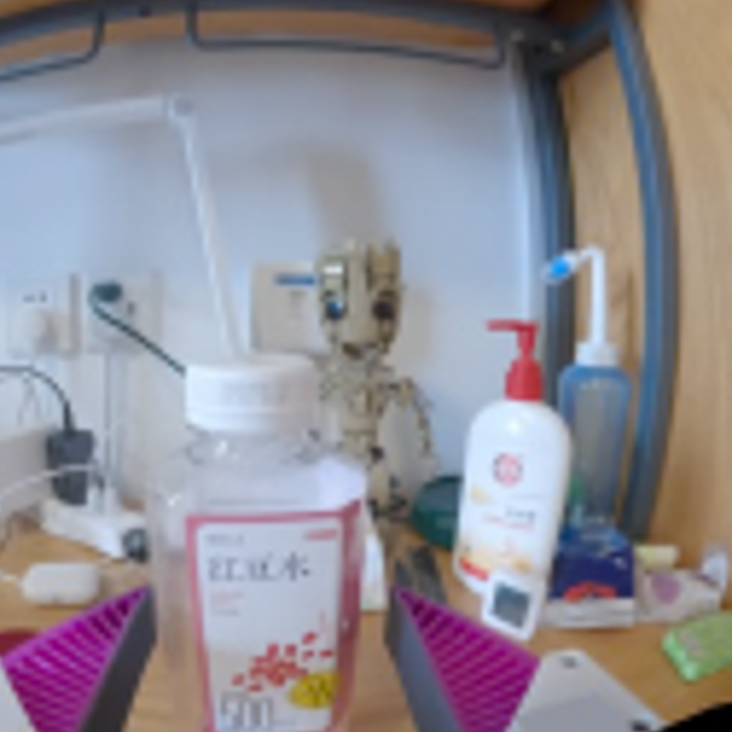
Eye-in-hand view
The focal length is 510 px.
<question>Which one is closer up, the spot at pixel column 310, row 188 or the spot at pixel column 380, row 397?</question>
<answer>the spot at pixel column 380, row 397</answer>
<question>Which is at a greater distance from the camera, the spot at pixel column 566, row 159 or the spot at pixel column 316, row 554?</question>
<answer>the spot at pixel column 566, row 159</answer>
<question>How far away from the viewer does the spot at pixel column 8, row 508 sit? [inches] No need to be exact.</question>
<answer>14in</answer>
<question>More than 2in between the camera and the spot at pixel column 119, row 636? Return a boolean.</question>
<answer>true</answer>
